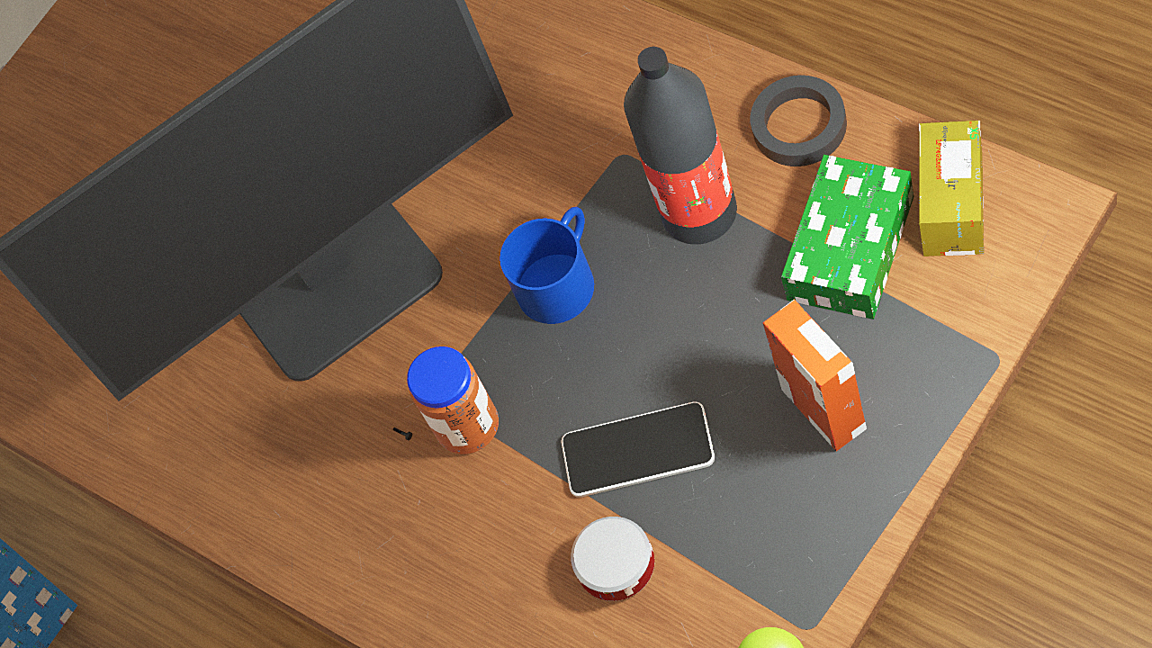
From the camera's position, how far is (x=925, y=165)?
2.402 metres

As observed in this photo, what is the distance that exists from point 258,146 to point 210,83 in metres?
0.471

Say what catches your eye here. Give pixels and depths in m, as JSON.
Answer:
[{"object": "phone", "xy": [637, 449], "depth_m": 2.390}]

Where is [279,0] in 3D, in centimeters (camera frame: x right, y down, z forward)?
(-37.5, -40.9, 278.9)

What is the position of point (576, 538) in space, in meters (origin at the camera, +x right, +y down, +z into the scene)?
(0.000, 0.227, 2.331)

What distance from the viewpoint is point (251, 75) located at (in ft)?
7.307

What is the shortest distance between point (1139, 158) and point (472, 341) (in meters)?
1.256

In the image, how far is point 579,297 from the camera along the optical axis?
2468 mm

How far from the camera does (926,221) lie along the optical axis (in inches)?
93.29

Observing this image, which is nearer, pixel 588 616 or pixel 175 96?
pixel 588 616

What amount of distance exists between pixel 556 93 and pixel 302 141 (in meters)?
0.402

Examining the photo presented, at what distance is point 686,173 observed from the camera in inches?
93.19

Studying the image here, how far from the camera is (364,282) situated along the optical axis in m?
2.559

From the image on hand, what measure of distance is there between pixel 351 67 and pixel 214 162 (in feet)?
0.570

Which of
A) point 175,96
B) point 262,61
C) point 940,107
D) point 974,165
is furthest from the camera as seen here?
point 940,107

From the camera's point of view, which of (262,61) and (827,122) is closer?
(262,61)

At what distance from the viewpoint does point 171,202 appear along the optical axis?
7.517 ft

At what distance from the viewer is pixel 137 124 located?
2.745 meters
